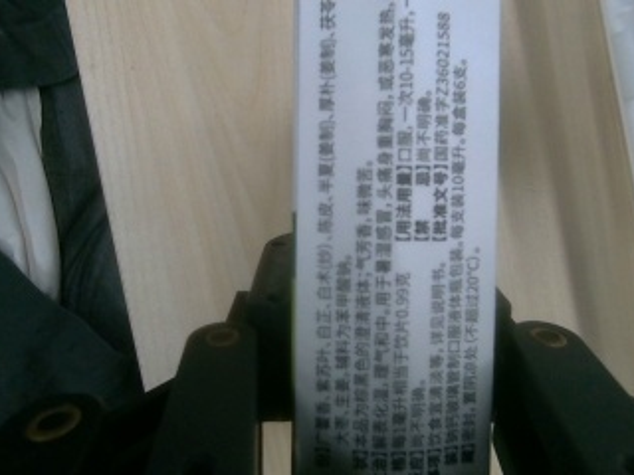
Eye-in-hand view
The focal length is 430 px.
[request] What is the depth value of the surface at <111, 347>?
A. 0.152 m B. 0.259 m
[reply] B. 0.259 m
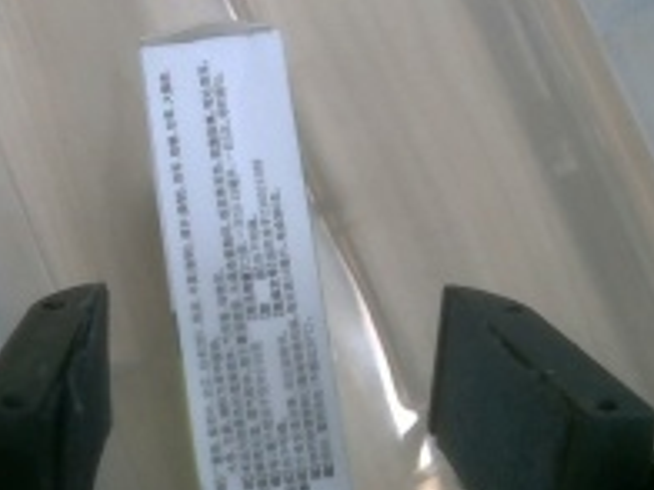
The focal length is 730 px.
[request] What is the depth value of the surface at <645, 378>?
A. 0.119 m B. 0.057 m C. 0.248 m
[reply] C. 0.248 m
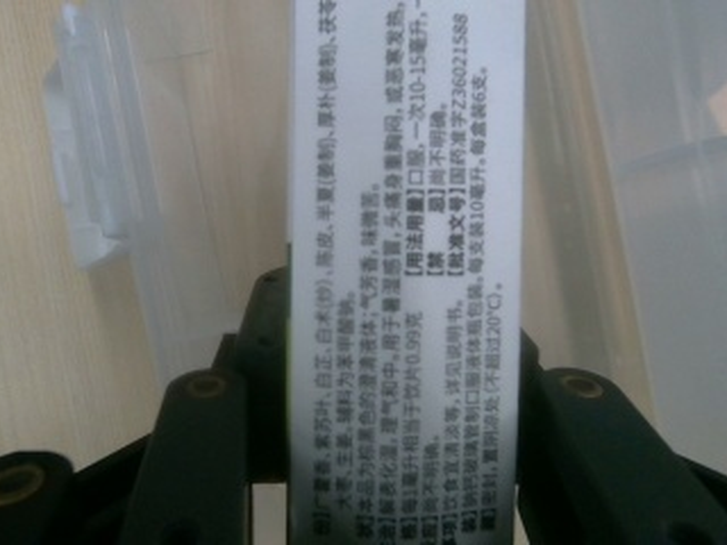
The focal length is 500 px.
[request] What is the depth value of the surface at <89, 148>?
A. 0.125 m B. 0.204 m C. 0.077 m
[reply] A. 0.125 m
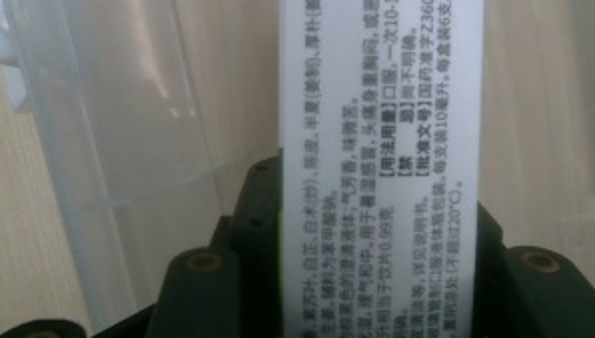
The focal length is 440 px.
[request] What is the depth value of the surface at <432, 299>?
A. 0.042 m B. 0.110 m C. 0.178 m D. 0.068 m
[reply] D. 0.068 m
